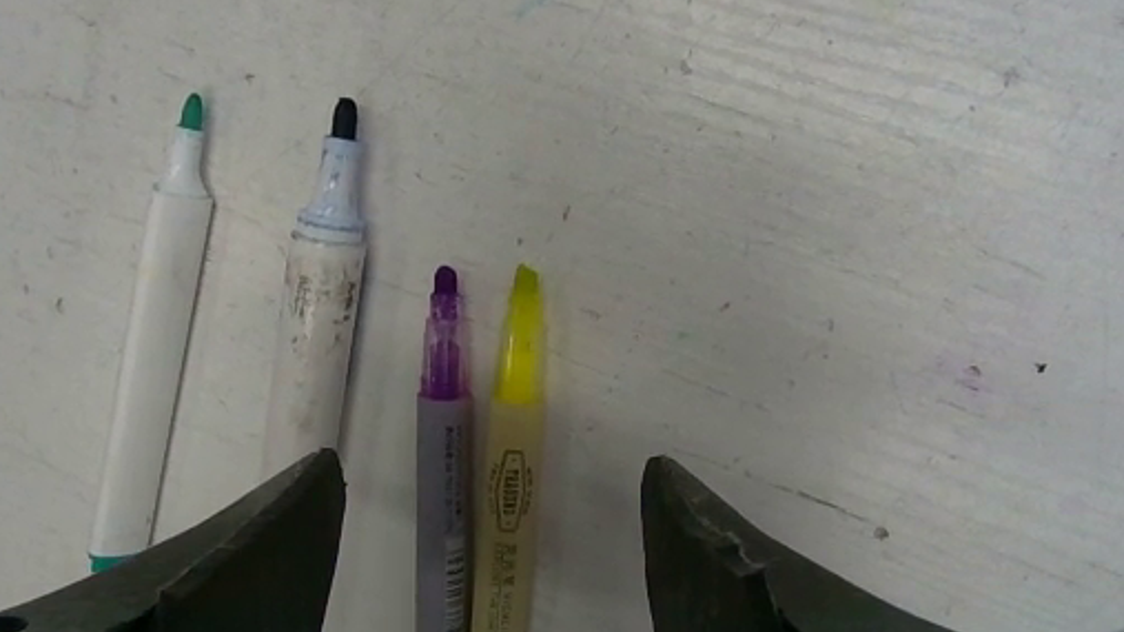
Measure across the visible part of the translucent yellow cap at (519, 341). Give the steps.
True size ≈ 2.6 cm
Edges: (519, 267), (519, 402)
Size in pixels = 402 - 267 = 135 px
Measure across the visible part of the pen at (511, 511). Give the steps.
True size ≈ 1.2 cm
Edges: (480, 509), (537, 513)
Size in pixels = √((537 - 480)² + (513 - 509)²) = 57 px
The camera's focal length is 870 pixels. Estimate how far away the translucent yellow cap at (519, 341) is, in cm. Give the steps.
Depth = focal length × true size / size in pixels = 870 × 2.6 / 135 = 16.8 cm
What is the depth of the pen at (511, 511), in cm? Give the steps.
Depth = focal length × true size / size in pixels = 870 × 1.2 / 57 = 18.3 cm
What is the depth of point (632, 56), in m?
0.156
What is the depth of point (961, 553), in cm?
16.2
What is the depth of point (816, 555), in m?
0.169
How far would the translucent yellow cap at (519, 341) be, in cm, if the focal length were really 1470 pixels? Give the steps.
Depth = focal length × true size / size in pixels = 1470 × 2.6 / 135 = 28.3 cm
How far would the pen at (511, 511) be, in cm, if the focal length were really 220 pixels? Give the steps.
Depth = focal length × true size / size in pixels = 220 × 1.2 / 57 = 4.6 cm
